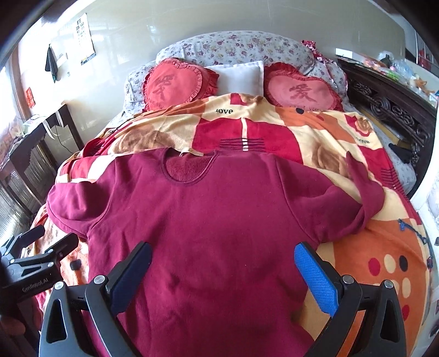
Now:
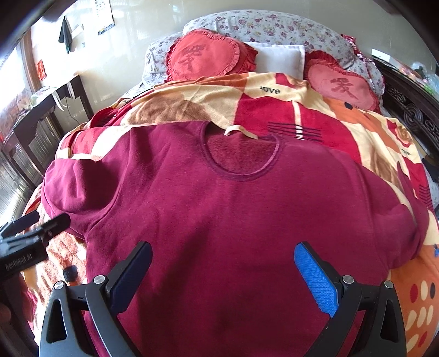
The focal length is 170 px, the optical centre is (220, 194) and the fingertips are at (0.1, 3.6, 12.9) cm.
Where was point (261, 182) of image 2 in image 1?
[199, 185]
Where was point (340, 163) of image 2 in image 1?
[263, 162]
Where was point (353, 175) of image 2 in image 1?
[272, 169]
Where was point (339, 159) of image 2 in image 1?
[263, 159]
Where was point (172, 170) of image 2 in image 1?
[144, 184]
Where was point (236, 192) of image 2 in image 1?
[183, 194]
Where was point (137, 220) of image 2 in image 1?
[122, 219]
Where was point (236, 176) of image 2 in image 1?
[182, 183]
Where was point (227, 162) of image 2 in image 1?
[177, 175]
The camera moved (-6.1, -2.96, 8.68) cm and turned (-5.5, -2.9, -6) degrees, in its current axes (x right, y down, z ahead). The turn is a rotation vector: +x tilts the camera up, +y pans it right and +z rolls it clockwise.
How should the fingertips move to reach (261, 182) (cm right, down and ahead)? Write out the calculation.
Same point in image 1: (199, 185)
Lens distortion: small
Without the rotation = (199, 185) rotated by (5.5, 2.9, 6) degrees = (209, 167)
Parallax in x = 209 − 261 = -52 px
Pixels from centre = 209 − 220 = -11 px
Depth = (focal length × move right − pixels from centre × move ahead) ÷ parallax = (170 × (-6.1) − (-11) × 8.68) ÷ (-52) = (-1037 − (-95.48)) ÷ (-52) = -941.52 ÷ (-52) = 18.1 cm
Right of the camera ≈ 4.5 cm
Down from the camera ≈ -1.4 cm
From the fingertips = (right, down, depth) − fingertips = (4.5, -1.4, 18.1) − (0.1, 3.6, 12.9) = (4.4, -5.0, 5.2) cm
Between the fingers? no
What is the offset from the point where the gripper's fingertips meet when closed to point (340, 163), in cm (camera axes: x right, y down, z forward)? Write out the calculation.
Same point in image 1: (263, 162)
Lens distortion: too large to triangulate
Depth by eye ≈ 16.8 cm
Right of the camera ≈ 14.8 cm
Down from the camera ≈ -3.9 cm
From the fingertips = (right, down, depth) − fingertips = (14.8, -3.9, 16.8) − (0.1, 3.6, 12.9) = (14.7, -7.5, 3.9) cm
Between the fingers? no
